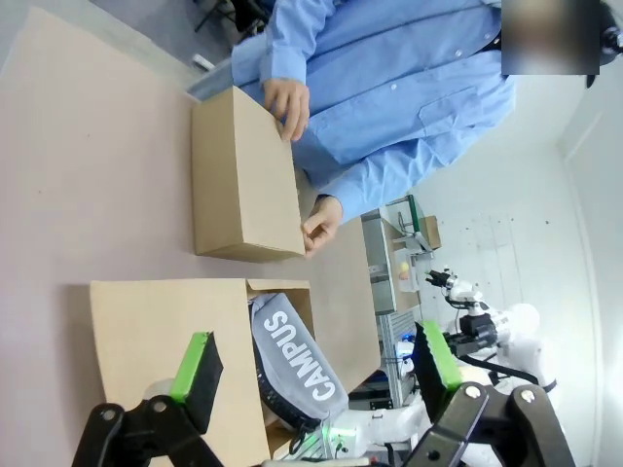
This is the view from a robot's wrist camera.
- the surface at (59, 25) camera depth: 29.6 cm
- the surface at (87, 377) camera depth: 28.3 cm
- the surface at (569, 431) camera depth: 281.4 cm
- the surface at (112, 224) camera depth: 35.6 cm
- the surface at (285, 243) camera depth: 53.5 cm
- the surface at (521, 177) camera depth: 350.2 cm
